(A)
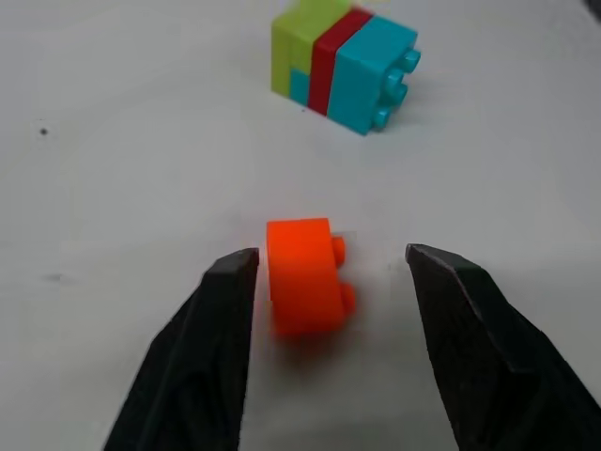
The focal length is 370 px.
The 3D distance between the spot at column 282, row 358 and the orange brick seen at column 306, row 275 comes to 24mm.
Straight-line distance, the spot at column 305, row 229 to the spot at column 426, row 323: 42mm.
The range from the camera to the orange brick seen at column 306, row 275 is 103mm.
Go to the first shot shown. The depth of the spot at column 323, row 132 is 159mm.
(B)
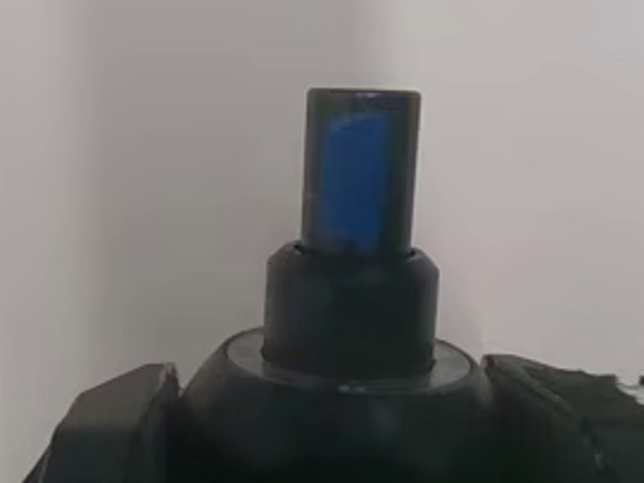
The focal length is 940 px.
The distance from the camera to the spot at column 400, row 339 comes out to 87mm.
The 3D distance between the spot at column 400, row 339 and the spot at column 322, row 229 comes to 12mm.
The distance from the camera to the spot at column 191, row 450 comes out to 87mm.
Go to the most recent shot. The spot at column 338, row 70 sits 149mm from the camera.
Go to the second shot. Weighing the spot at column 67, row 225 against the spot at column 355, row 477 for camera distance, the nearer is the spot at column 355, row 477.
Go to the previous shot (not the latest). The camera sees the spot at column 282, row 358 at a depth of 103mm.
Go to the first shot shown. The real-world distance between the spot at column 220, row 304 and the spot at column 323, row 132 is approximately 109mm.
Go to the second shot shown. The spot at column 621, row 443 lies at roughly 75mm from the camera.
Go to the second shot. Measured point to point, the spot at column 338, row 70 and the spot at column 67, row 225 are 50mm apart.
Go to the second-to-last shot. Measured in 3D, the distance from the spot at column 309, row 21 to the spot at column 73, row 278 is 130mm.
